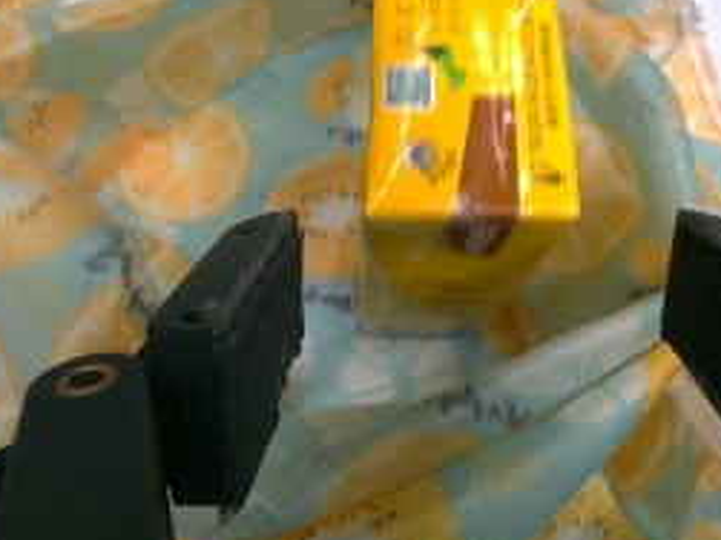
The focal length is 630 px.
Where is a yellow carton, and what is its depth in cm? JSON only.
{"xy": [469, 185], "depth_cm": 11.4}
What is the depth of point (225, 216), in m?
0.217
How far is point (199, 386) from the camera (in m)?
0.068
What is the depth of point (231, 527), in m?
0.125
